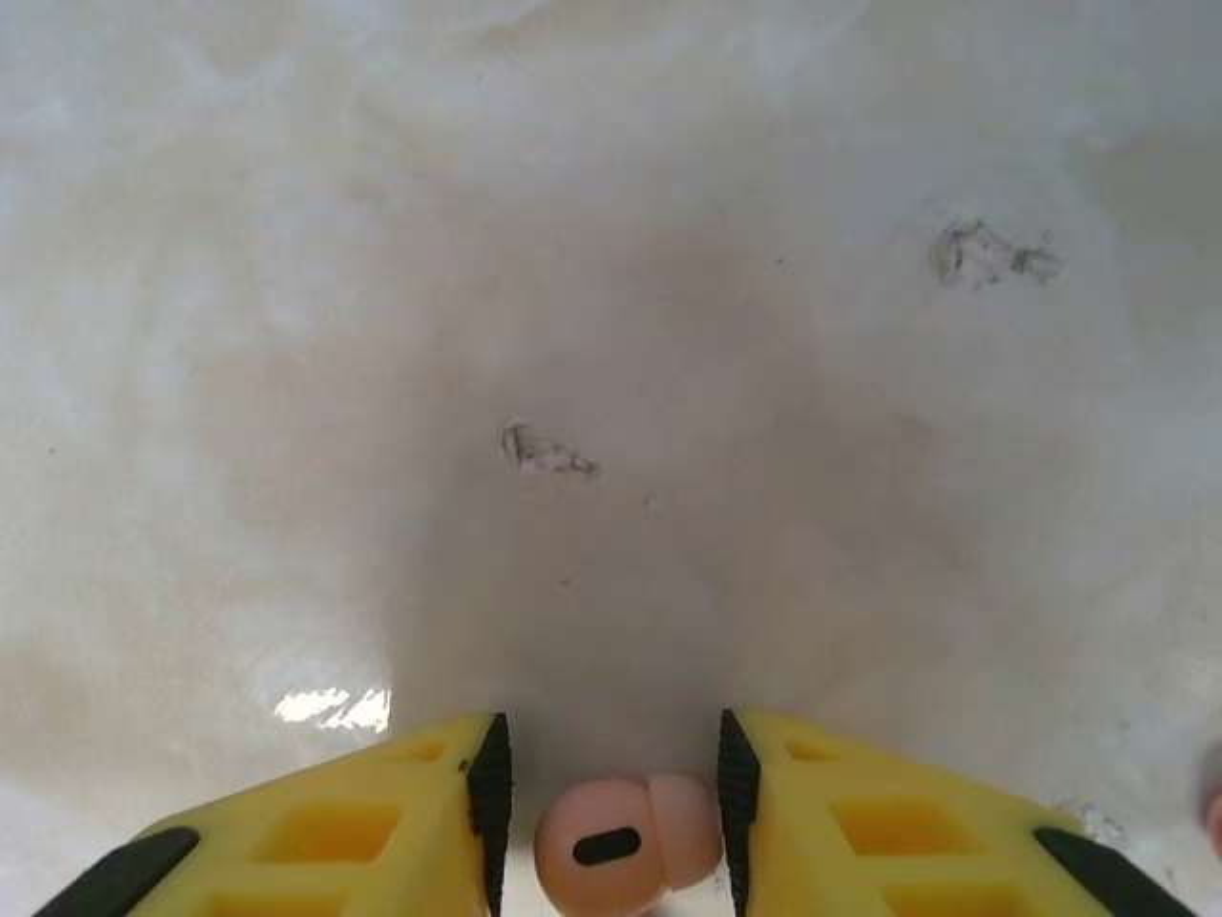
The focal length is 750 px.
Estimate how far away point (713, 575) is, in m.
0.089
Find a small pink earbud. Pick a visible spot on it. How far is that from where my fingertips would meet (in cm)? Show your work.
Where the fingertips would meet: at (616, 750), depth ≈ 9.3 cm
Small pink earbud: at (621, 851), depth ≈ 8.6 cm
Ahead = object depth - fingertip depth = 8.6 - 9.3 = -0.7 cm
Right of the fingertips ≈ 0.1 cm
Down from the fingertips ≈ 0.9 cm
Straight-line distance = √(ahead² + right² + down²) = √((-0.7)² + 0.1² + 0.9²) = 1.1 cm
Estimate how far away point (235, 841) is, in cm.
6.2
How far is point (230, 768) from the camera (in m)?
0.097
